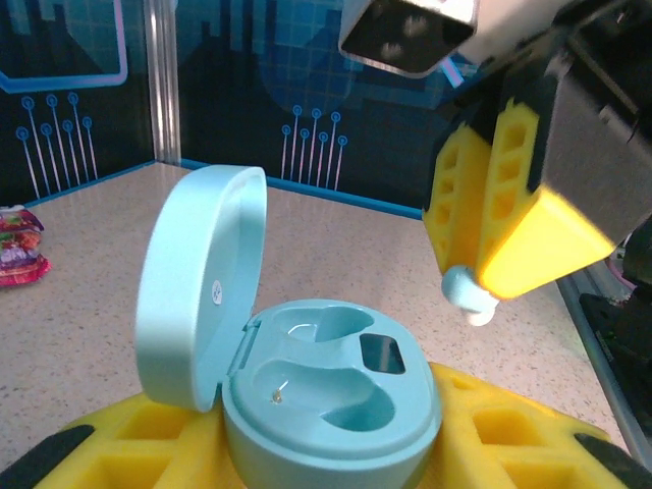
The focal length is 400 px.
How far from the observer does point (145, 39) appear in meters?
0.71

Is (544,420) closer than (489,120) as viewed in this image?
Yes

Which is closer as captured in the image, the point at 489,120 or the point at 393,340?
the point at 393,340

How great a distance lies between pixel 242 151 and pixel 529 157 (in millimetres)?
724

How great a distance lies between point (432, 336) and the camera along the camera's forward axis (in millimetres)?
393

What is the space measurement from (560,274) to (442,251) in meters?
0.04

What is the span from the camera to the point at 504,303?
1.516ft

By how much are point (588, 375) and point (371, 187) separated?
1.540 ft

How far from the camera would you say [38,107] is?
55.8 centimetres

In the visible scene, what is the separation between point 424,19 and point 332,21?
58.8 centimetres

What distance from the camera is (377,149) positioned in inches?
28.01

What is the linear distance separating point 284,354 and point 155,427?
0.03m

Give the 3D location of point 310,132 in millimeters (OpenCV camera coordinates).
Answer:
(-29, -206, 735)

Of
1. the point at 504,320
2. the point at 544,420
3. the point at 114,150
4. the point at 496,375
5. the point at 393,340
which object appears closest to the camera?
the point at 544,420

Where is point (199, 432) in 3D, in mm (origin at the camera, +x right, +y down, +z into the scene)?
(-19, 29, 60)

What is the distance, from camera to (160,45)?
2.364 ft

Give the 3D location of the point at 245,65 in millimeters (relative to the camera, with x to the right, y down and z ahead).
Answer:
(-147, -324, 718)

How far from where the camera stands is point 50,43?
0.56 metres

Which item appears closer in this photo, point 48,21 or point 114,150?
point 48,21

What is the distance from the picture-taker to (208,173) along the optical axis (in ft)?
0.22

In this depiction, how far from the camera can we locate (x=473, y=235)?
151 mm

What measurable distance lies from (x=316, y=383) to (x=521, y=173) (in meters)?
0.09

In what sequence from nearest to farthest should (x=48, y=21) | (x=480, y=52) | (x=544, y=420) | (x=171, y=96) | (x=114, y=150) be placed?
(x=544, y=420) → (x=480, y=52) → (x=48, y=21) → (x=114, y=150) → (x=171, y=96)
